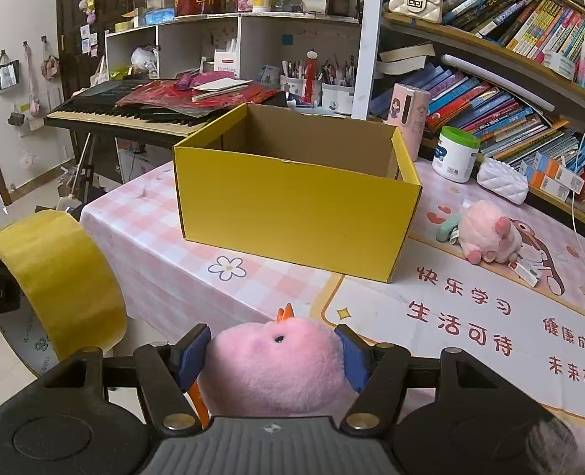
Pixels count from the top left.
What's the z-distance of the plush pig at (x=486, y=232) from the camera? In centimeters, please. Depth: 35.7 cm.
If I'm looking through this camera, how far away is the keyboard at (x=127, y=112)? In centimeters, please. The keyboard at (x=127, y=112) sits about 78.8 cm away.
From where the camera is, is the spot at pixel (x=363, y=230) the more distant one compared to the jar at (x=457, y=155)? nope
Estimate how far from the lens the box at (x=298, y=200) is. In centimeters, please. I'd estimate 29.9 cm.
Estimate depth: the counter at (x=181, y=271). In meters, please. Close to 0.326 m.
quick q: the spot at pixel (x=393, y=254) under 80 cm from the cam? yep
